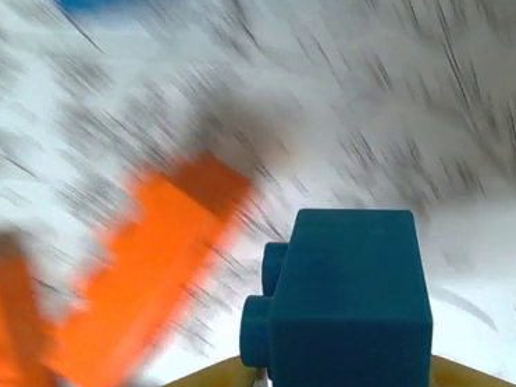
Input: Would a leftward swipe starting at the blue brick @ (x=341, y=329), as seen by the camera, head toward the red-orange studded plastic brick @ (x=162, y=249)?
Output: Yes.
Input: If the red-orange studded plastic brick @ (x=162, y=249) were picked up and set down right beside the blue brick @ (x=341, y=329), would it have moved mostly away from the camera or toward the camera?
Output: Toward the camera.
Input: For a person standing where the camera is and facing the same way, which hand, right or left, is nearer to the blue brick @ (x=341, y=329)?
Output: Right.
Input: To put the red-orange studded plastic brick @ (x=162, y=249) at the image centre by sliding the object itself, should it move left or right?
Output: Right.
